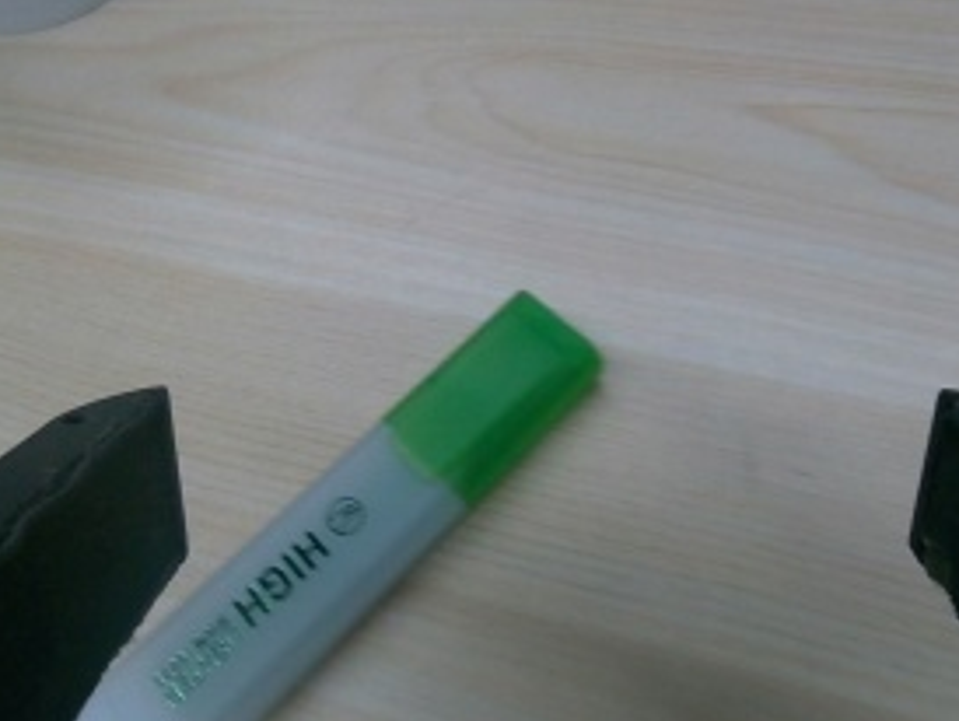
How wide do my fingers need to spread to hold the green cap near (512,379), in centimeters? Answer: roughly 2.4 cm
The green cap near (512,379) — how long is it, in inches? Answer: It comes to about 1.6 in.
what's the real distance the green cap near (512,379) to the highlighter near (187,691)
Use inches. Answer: Straight line: 3.1 in.
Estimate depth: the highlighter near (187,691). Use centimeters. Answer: Close to 13.0 cm.
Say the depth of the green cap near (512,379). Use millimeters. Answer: Maybe 147 mm.
